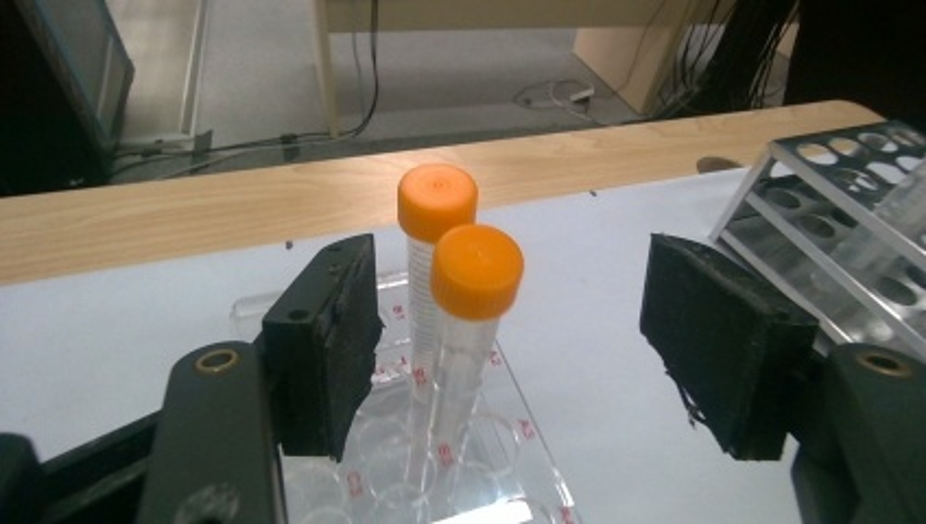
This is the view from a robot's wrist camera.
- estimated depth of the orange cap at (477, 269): 10.3 cm
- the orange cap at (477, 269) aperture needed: 2.0 cm
